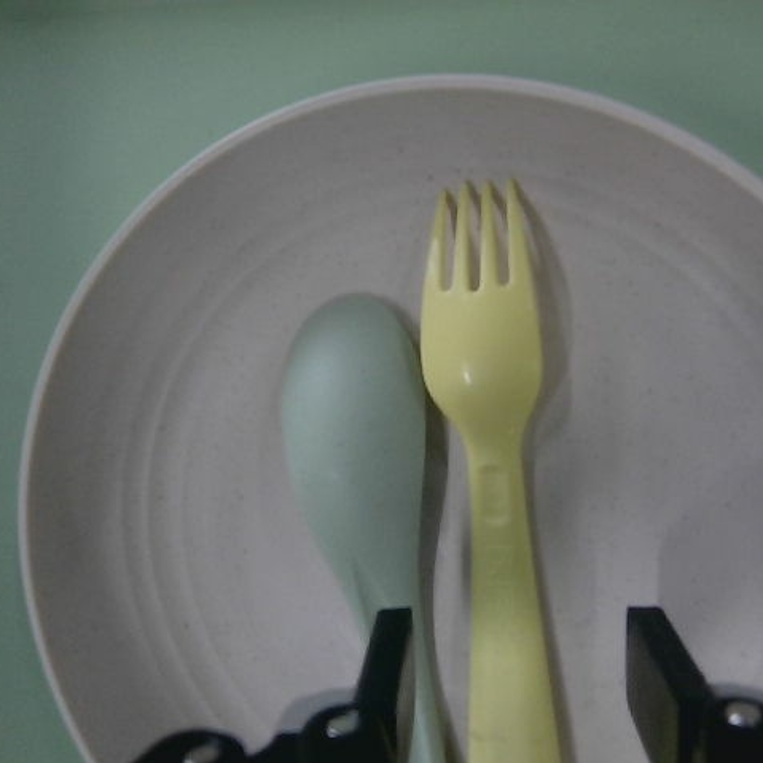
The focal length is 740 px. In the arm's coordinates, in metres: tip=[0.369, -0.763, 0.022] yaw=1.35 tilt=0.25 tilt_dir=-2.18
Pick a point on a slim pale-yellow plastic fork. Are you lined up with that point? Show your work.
Slim pale-yellow plastic fork: pixel (480, 311)
Spot straight below the gripper: (521, 644)
Offset right in the picture ≈ -0.005 m
Offset up in the picture ≈ 0.074 m
Picture right, in the arm's axes = (cos(yaw), sin(yaw)) = (cos(1.35), sin(1.35)) = (0.219, 0.976)
Picture up, in the arm's axes = (-sin(yaw), cos(yaw)) = (-0.976, 0.219)
Move = offset right · picture right + offset up · picture up = -0.005 · (0.219, 0.976) + 0.074 · (-0.976, 0.219) = (-0.073, 0.011) m
Target = tip + move = (0.369, -0.763) + (-0.073, 0.011) = (0.296, -0.752) m
Distance to move = √((-0.073)² + 0.011²) = 0.074 m
Lined up (within 0.02 m)? 0.074 ≥ 0.02, so no
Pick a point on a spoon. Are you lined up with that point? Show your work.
Spoon: pixel (352, 383)
Spot straight below the gripper: (521, 644)
Offset right in the picture ≈ -0.036 m
Offset up in the picture ≈ 0.060 m
Picture right, in the arm's axes = (cos(yaw), sin(yaw)) = (cos(1.35), sin(1.35)) = (0.219, 0.976)
Picture up, in the arm's axes = (-sin(yaw), cos(yaw)) = (-0.976, 0.219)
Move = offset right · picture right + offset up · picture up = -0.036 · (0.219, 0.976) + 0.060 · (-0.976, 0.219) = (-0.066, -0.022) m
Target = tip + move = (0.369, -0.763) + (-0.066, -0.022) = (0.303, -0.785) m
Distance to move = √((-0.066)² + (-0.022)²) = 0.070 m
Lined up (within 0.02 m)? 0.070 ≥ 0.02, so no
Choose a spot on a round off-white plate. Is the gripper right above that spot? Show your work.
Round off-white plate: pixel (741, 470)
Spot straight below the gripper: (521, 644)
Offset right in the picture ≈ 0.048 m
Offset up in the picture ≈ 0.038 m
Picture right, in the arm's axes = (cos(yaw), sin(yaw)) = (cos(1.35), sin(1.35)) = (0.219, 0.976)
Picture up, in the arm's axes = (-sin(yaw), cos(yaw)) = (-0.976, 0.219)
Move = offset right · picture right + offset up · picture up = 0.048 · (0.219, 0.976) + 0.038 · (-0.976, 0.219) = (-0.027, 0.055) m
Target = tip + move = (0.369, -0.763) + (-0.027, 0.055) = (0.342, -0.708) m
Distance to move = √((-0.027)² + 0.055²) = 0.061 m
Lined up (within 0.02 m)? 0.061 ≥ 0.02, so no
